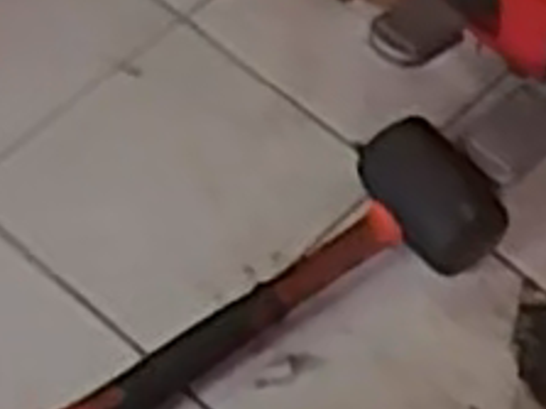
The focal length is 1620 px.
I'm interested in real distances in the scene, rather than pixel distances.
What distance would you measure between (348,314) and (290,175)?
10.8 centimetres

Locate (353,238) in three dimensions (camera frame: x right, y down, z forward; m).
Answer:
(0.049, 0.021, 0.988)

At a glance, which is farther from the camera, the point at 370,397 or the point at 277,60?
the point at 277,60

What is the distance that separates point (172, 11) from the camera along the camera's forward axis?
1.142m

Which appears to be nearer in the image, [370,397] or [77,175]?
[370,397]

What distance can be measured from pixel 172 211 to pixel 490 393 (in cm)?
23.5

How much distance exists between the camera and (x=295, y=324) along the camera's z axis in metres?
0.992

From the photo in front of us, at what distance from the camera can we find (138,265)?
1.020 metres

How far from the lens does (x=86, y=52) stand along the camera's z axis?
112.3cm

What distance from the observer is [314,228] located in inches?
40.27

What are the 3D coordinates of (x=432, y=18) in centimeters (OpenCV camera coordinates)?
(9.9, -11.6, 100.9)

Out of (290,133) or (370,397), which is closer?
(370,397)

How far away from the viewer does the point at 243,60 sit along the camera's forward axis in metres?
1.115

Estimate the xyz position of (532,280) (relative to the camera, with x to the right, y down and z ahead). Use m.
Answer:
(0.161, 0.048, 1.002)

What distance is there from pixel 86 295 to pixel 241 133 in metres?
0.156

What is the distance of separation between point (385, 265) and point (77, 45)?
0.907ft

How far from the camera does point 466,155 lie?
0.997 meters

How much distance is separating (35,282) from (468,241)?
26.6cm

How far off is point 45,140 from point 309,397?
0.849 feet

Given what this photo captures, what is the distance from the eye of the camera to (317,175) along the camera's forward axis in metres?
1.049

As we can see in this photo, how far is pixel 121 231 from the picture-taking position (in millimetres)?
1042
